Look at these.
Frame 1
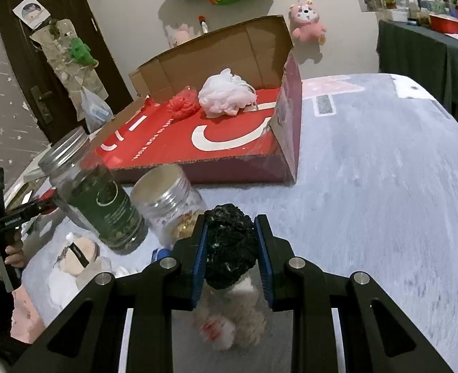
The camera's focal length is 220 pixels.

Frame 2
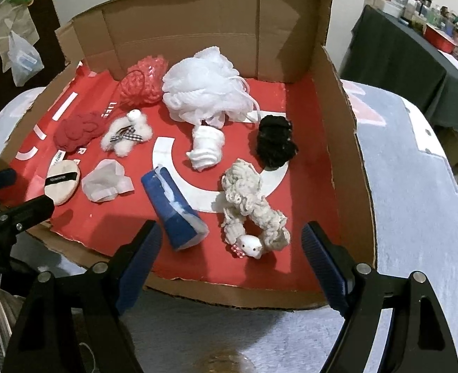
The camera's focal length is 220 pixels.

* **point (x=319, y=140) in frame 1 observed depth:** 228mm
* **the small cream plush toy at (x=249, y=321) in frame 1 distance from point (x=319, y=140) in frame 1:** 198mm
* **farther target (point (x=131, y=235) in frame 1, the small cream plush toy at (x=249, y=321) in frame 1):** point (x=131, y=235) in frame 1
